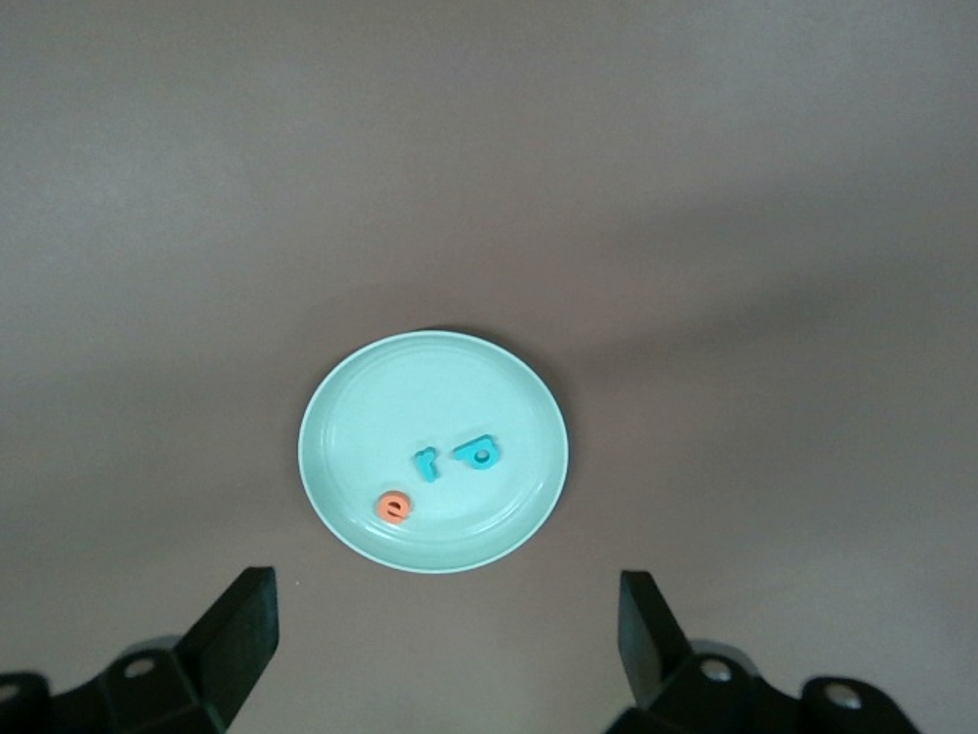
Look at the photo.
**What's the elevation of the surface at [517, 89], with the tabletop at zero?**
0.0 inches

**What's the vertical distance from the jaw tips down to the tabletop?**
11.1 inches

